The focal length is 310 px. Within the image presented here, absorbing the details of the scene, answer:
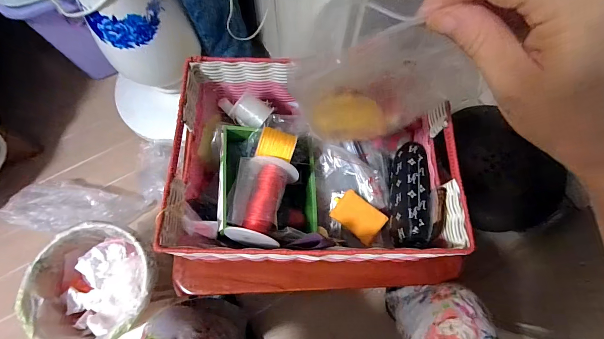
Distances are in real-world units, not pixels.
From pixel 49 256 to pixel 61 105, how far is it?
776 millimetres

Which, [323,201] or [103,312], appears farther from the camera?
[103,312]

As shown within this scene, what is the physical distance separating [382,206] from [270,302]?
0.58m

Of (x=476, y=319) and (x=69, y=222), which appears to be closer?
(x=476, y=319)

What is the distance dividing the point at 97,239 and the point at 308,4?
78.6 centimetres

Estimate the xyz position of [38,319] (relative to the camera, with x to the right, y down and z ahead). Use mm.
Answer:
(-538, 306, 638)

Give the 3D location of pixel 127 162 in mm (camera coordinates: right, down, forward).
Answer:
(-583, -23, 1047)

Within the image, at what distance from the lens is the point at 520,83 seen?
14.0 cm

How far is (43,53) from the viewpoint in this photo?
1142mm

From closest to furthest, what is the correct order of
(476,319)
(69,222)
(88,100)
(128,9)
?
(476,319)
(128,9)
(69,222)
(88,100)

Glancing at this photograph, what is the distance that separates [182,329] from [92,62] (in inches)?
39.39

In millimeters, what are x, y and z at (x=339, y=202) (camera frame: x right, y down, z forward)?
(53, 46, 447)

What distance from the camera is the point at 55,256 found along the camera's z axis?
688mm

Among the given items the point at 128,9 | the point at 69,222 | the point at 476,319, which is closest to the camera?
the point at 476,319

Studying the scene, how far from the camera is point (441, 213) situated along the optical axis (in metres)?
0.39

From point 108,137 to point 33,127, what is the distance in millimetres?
284

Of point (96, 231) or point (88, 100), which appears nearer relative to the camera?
point (96, 231)

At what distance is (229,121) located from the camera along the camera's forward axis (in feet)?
1.67

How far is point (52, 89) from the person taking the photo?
116.7 cm

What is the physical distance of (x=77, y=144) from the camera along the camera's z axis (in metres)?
1.03

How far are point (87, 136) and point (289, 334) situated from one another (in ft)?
2.98

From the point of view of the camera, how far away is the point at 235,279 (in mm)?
470

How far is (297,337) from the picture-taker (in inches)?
34.31
